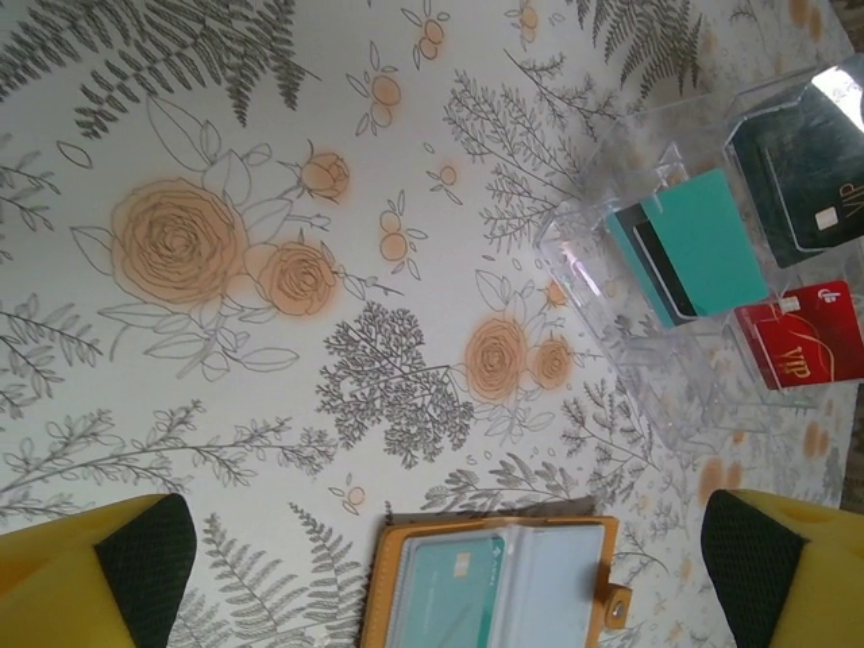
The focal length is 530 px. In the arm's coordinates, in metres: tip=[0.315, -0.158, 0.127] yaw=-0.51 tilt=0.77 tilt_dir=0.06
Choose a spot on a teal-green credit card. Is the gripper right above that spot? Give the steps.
Teal-green credit card: at (451, 577)
Where the gripper would land: (240, 410)
Gap right in the picture ≈ 0.087 m
Gap up in the picture ≈ -0.088 m
Picture right, in the arm's axes = (cos(yaw), sin(yaw)) = (cos(-0.51), sin(-0.51)) = (0.873, -0.488)
Picture up, in the arm's axes = (-sin(yaw), cos(yaw)) = (0.488, 0.873)
Move = gap right × picture right + gap up × picture up = 0.087 × (0.873, -0.488) + (-0.088) × (0.488, 0.873) = (0.033, -0.119) m
Goal = tip + move = (0.315, -0.158) + (0.033, -0.119) = (0.348, -0.277) m
Length of the move = √(0.033² + (-0.119)²) = 0.123 m
Lined up (within 0.02 m)? 0.123 ≥ 0.02, so no
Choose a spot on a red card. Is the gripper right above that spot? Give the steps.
Red card: at (805, 344)
Where the gripper would land: (240, 410)
Gap right in the picture ≈ 0.295 m
Gap up in the picture ≈ 0.005 m
Picture right, in the arm's axes = (cos(yaw), sin(yaw)) = (cos(-0.51), sin(-0.51)) = (0.873, -0.488)
Picture up, in the arm's axes = (-sin(yaw), cos(yaw)) = (0.488, 0.873)
Move = gap right × picture right + gap up × picture up = 0.295 × (0.873, -0.488) + 0.005 × (0.488, 0.873) = (0.260, -0.140) m
Goal = tip + move = (0.315, -0.158) + (0.260, -0.140) = (0.575, -0.298) m
Length of the move = √(0.260² + (-0.140)²) = 0.295 m
Lined up (within 0.02 m)? 0.295 ≥ 0.02, so no
